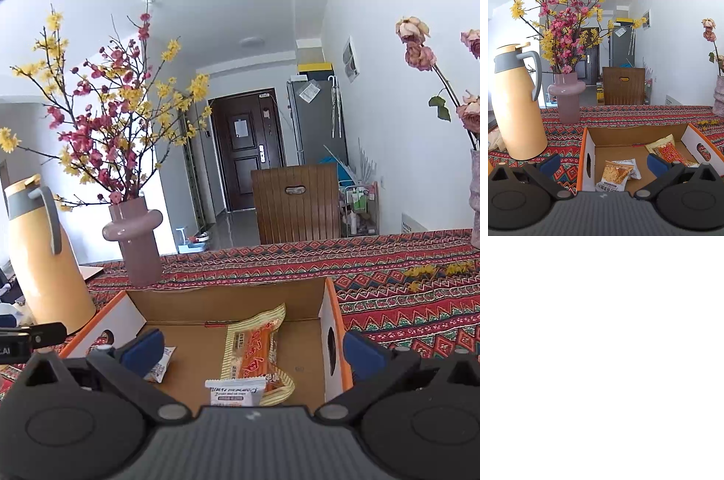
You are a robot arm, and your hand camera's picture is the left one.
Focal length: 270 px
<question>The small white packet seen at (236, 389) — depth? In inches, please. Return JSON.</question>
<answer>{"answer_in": 8.9}</answer>
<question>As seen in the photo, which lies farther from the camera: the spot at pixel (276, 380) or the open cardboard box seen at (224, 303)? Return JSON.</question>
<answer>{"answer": "open cardboard box seen at (224, 303)"}</answer>
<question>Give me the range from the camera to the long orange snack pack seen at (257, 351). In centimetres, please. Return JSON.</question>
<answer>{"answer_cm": 30.6}</answer>
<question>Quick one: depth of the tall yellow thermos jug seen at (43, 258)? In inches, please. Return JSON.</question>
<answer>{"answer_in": 16.0}</answer>
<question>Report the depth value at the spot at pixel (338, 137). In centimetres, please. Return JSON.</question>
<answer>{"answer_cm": 281.3}</answer>
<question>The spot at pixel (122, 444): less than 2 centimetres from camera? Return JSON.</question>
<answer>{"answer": false}</answer>
